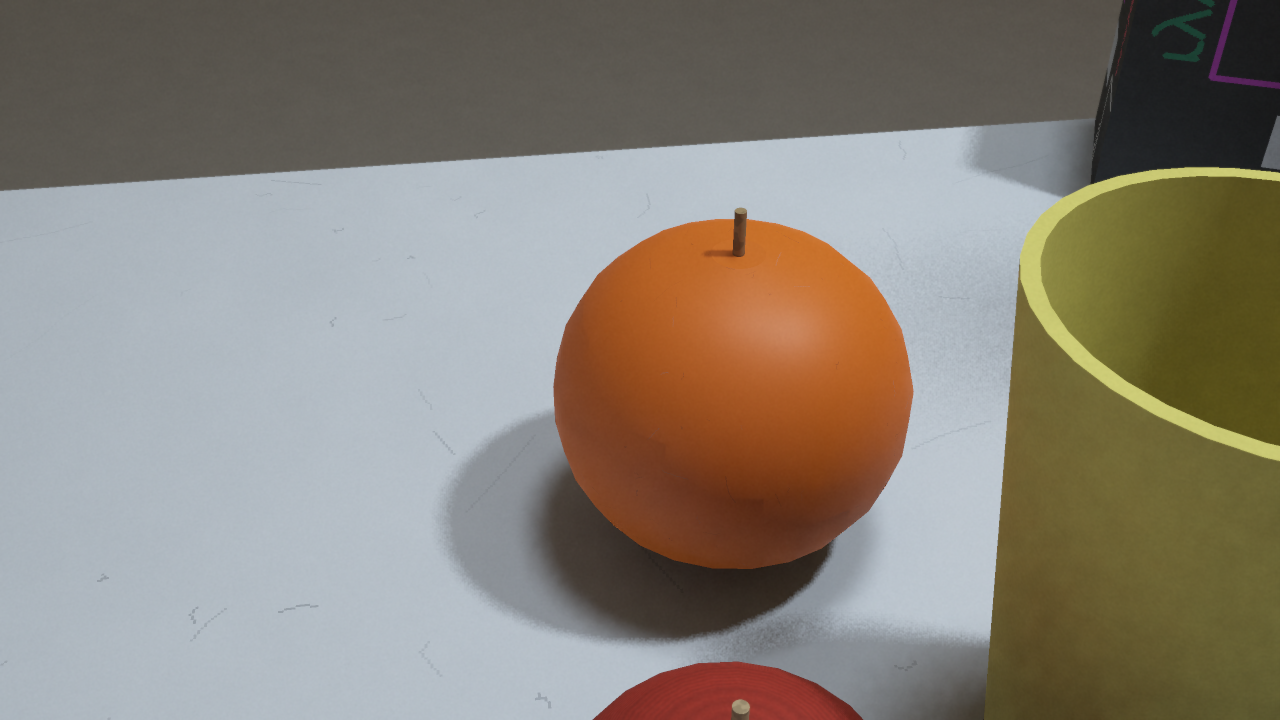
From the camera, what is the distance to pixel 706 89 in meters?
2.247

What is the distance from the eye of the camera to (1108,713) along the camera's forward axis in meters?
0.207

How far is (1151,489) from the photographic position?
175 millimetres

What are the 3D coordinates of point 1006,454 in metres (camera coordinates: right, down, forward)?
(0.060, 0.015, 0.213)

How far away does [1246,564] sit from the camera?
6.84 inches

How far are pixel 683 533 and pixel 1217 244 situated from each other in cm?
11.3

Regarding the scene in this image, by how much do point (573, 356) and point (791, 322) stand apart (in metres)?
0.047

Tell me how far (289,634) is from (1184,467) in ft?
0.623

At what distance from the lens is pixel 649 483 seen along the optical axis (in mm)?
260

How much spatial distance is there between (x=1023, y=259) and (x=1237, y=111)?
0.238 metres

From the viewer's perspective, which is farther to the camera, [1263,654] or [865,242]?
[865,242]

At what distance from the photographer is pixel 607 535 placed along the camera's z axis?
0.305 m

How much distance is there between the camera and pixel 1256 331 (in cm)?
22.9

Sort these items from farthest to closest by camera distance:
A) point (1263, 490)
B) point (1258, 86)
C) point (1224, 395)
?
1. point (1258, 86)
2. point (1224, 395)
3. point (1263, 490)

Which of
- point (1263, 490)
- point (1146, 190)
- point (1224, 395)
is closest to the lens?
point (1263, 490)

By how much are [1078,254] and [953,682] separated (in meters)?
0.101

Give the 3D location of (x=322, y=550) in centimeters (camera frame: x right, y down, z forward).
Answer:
(-7.3, 4.4, 30.1)

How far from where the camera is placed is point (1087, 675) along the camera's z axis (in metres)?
0.206

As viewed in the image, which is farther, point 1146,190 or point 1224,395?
point 1224,395

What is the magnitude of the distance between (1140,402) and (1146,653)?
4.6 centimetres

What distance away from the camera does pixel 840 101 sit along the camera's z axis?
2.210 meters

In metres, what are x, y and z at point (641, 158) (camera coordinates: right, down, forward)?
(0.001, -0.069, 0.450)

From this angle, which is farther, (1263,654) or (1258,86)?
(1258,86)
